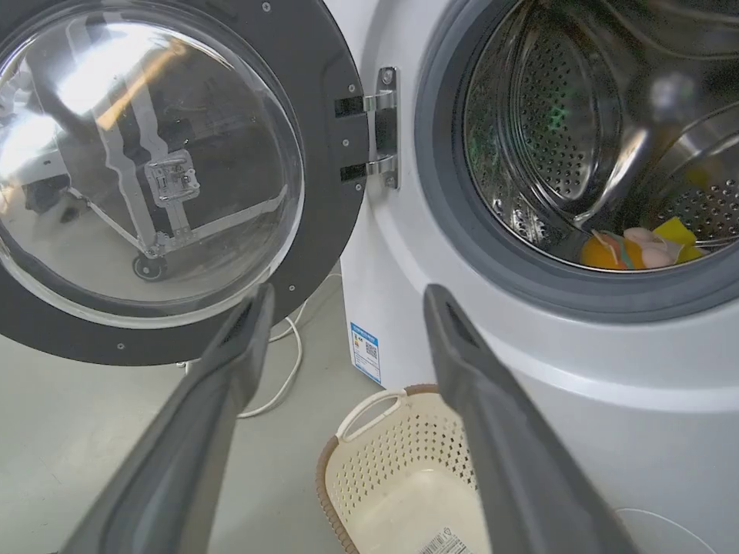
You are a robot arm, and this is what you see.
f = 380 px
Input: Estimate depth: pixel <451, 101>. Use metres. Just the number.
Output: 0.417
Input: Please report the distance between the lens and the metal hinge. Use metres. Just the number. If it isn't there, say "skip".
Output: 0.447
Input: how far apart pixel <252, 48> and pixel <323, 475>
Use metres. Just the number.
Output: 0.458
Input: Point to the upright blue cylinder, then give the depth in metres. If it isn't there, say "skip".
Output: skip
